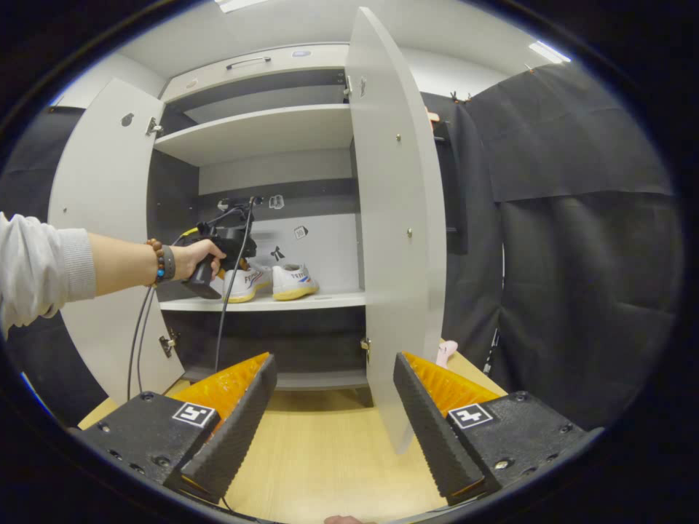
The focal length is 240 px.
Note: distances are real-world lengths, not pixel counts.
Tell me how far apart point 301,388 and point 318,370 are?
0.069 m

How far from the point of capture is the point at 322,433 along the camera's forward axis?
36.8cm

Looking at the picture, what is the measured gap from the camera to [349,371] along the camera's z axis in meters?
0.462

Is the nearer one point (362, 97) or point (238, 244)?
point (362, 97)

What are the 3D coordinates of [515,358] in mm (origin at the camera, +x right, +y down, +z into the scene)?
(843, 534, 848)

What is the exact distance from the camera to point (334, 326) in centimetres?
69.5

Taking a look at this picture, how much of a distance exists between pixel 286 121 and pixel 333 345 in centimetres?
65.5

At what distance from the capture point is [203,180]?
624mm

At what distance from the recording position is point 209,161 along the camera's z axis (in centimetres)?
58.3

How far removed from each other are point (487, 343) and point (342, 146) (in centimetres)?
123.6

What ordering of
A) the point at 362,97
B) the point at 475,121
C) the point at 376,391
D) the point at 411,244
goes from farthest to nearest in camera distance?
the point at 475,121
the point at 376,391
the point at 362,97
the point at 411,244

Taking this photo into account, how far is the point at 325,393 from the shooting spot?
1.717 feet

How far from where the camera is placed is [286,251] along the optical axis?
0.683m

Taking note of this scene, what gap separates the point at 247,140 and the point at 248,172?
0.160m

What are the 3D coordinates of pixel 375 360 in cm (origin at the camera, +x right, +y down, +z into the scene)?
(4.6, 18.7, 35.9)

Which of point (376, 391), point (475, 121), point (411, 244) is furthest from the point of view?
point (475, 121)

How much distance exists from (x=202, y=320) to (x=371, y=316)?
51.6cm

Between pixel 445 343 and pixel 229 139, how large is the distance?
0.933 m

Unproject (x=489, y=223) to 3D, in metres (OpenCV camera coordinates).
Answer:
(0.683, -0.216, 0.971)

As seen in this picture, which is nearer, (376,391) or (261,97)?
(376,391)

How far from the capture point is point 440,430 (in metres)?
0.062

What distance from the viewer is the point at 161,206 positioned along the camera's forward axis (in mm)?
419
